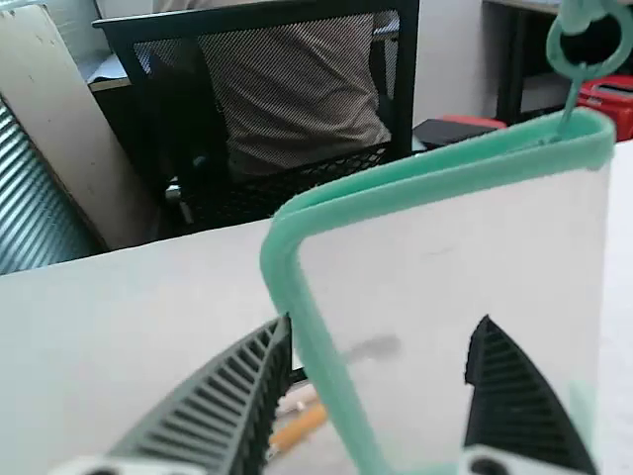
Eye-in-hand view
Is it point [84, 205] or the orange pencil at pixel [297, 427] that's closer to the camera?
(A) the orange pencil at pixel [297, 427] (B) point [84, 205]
(A)
